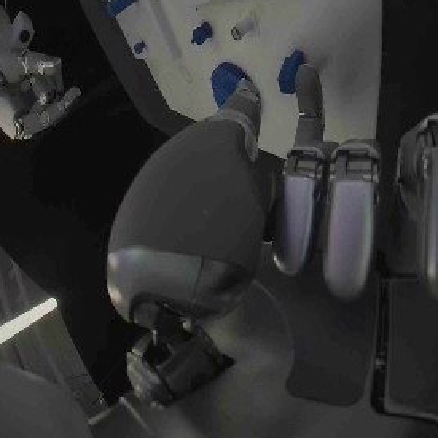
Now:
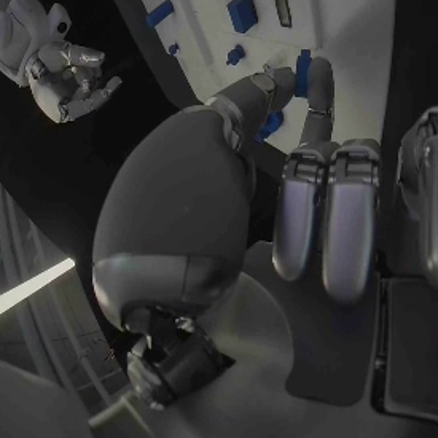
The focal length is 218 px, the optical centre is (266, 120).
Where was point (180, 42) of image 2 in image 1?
[146, 38]
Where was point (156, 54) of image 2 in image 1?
[124, 61]
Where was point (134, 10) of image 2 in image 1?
[104, 19]
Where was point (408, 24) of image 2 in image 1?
out of view
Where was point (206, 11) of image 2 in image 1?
out of view
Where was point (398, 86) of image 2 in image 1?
[394, 20]
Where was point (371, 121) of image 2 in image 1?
[365, 76]
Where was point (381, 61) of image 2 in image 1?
out of view
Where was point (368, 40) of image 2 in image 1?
out of view
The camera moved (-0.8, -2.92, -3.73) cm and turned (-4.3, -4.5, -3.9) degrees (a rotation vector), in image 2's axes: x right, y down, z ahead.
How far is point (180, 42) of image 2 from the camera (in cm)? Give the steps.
Match in image 1: (146, 38)
Lens distortion: too large to triangulate
Depth: about 31.4 cm
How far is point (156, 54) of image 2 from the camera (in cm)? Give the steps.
Match in image 1: (124, 61)
Lens distortion: too large to triangulate
Depth: about 54.7 cm
